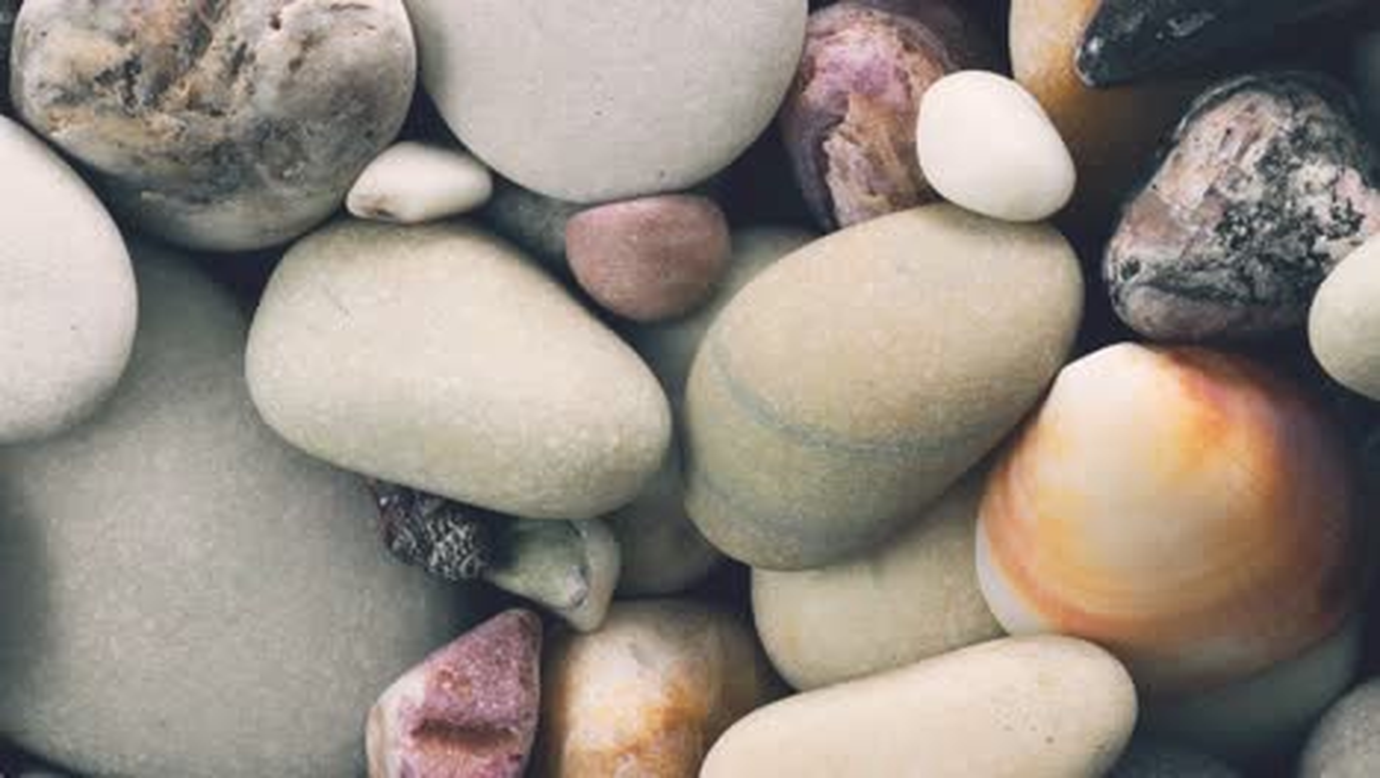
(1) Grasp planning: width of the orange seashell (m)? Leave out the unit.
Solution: 0.039
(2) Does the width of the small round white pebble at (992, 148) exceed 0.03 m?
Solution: No.
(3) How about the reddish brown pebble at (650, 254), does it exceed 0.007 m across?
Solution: Yes.
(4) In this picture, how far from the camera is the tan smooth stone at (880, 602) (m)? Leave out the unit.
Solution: 0.320
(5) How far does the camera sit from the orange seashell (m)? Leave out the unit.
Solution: 0.301
